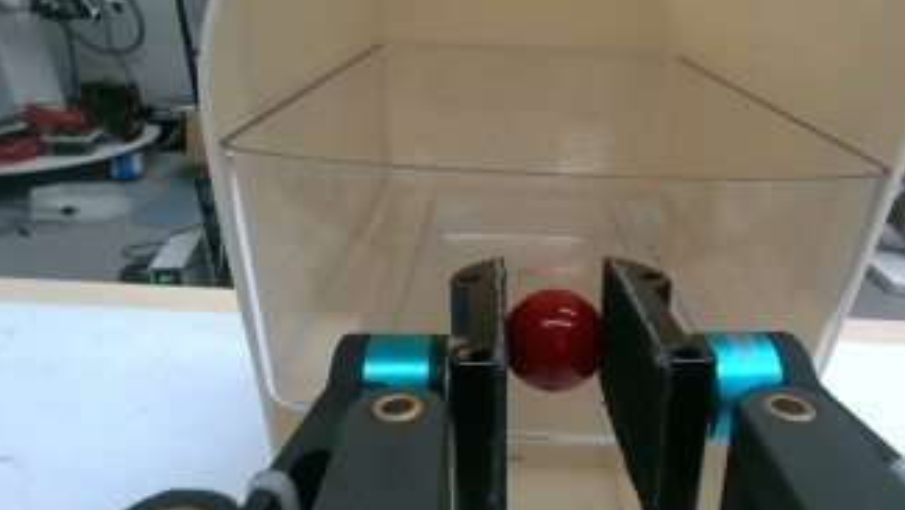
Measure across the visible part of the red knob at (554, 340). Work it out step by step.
Actual size ≈ 1.6 cm
Endpoints: (554, 291), (554, 391)
Apparent size = 391 - 291 = 100 px
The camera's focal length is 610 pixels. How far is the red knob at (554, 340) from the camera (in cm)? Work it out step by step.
Distance = focal length · actual size / apparent size = 610 · 1.6 / 100 = 9.8 cm
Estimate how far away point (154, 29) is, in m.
2.354
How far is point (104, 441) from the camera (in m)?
0.259
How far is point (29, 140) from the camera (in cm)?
207.1
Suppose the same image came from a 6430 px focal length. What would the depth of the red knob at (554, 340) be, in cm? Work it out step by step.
Distance = focal length · actual size / apparent size = 6430 · 1.6 / 100 = 102.9 cm
